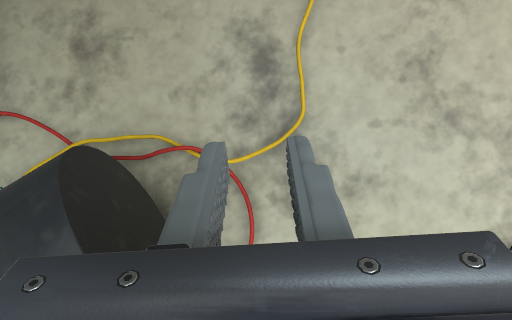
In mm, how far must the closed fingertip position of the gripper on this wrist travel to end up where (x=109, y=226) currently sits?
107

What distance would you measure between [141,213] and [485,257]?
23.4cm

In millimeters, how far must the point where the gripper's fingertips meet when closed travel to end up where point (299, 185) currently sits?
47

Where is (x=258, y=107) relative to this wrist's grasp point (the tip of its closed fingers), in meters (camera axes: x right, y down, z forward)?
(0.002, -0.048, 0.152)

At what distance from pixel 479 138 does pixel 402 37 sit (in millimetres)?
116

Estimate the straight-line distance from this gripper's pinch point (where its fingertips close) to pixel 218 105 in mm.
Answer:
166

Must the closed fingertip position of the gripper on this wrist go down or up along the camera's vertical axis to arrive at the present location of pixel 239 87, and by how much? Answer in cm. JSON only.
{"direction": "up", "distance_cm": 6.7}

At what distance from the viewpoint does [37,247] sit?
0.168 meters

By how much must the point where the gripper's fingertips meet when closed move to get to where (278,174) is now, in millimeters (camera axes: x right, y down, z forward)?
(20, 15, 146)

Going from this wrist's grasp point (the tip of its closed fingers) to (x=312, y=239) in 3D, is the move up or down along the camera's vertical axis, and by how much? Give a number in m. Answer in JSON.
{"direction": "down", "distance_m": 0.024}

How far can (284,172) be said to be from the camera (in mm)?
310

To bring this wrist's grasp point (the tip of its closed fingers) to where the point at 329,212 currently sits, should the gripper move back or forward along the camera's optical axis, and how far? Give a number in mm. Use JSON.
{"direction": "back", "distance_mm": 59}

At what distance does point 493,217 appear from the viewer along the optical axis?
297 millimetres

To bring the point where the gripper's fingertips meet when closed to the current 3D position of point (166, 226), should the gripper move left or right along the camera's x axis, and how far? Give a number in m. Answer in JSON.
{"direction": "left", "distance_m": 0.029}

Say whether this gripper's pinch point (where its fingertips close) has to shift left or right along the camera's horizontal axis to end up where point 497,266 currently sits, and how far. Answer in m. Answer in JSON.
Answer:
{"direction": "right", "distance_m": 0.047}

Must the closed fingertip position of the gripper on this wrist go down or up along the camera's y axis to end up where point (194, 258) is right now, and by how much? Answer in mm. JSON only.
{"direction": "down", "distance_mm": 24}

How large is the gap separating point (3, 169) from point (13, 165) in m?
0.011

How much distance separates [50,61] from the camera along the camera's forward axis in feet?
1.083

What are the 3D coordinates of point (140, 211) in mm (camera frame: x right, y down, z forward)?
(-89, 40, 259)

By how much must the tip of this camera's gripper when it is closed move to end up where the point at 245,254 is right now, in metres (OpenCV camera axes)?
(-0.003, 0.023, -0.089)
